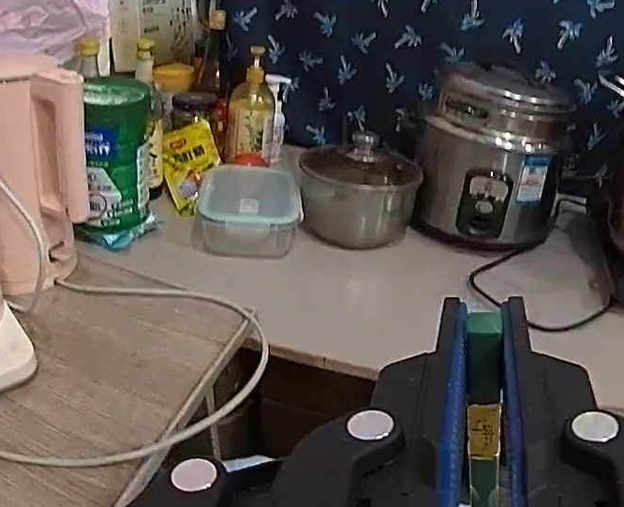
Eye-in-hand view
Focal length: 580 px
**Pixel [543, 502] or pixel [49, 230], which one's closer?**
pixel [543, 502]

**Find out if the counter at [389, 305] is farther than 940mm from the camera**
Nope.

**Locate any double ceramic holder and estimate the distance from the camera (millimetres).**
No double ceramic holder in this image.

